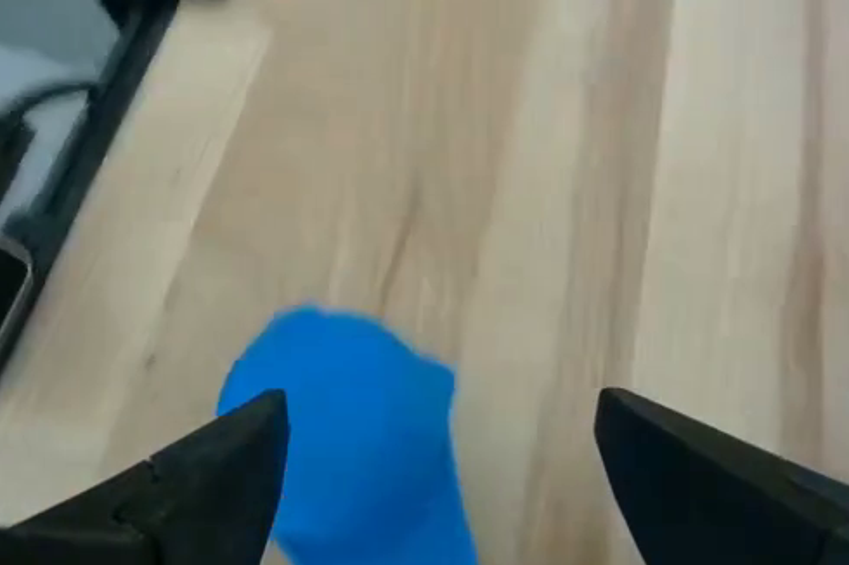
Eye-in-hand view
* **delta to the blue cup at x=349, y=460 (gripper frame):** 1.9 cm to the left, then 2.2 cm down, then 1.6 cm forward.
